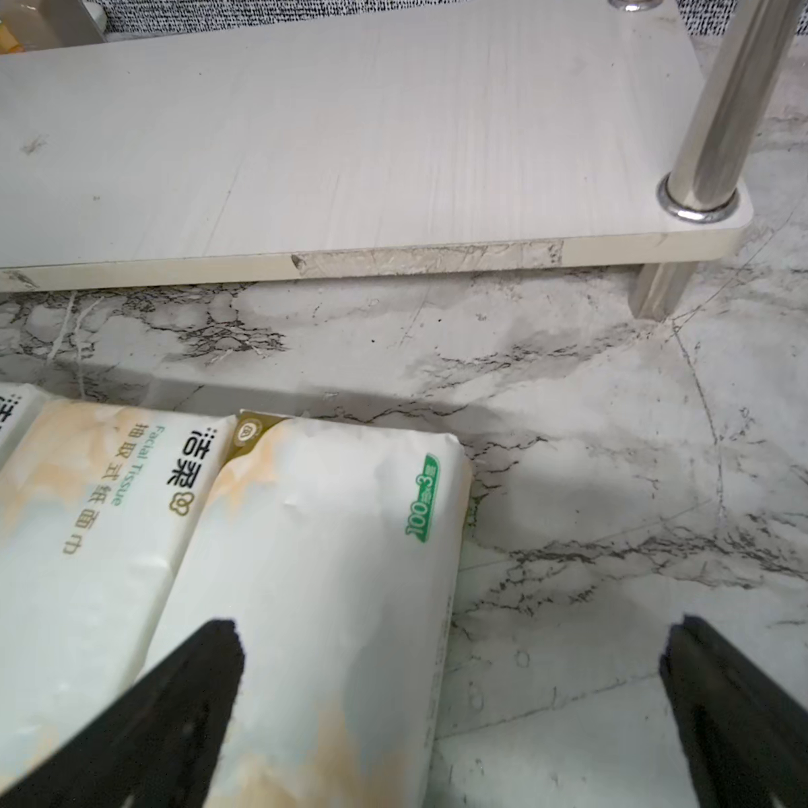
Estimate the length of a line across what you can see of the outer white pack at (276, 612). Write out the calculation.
Real size: about 9.1 cm
Edges: (169, 597), (445, 638)
Apparent size = sqrt((445 - 169)^2 + (638 - 597)^2) = 279 px
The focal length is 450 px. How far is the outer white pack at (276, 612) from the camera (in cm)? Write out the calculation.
Distance = focal length * real size / apparent size = 450 * 9.1 / 279 = 14.7 cm
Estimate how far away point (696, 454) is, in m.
0.206
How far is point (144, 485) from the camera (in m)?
0.168
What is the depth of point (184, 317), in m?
0.282
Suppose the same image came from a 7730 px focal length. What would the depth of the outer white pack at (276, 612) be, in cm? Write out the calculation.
Distance = focal length * real size / apparent size = 7730 * 9.1 / 279 = 252.1 cm
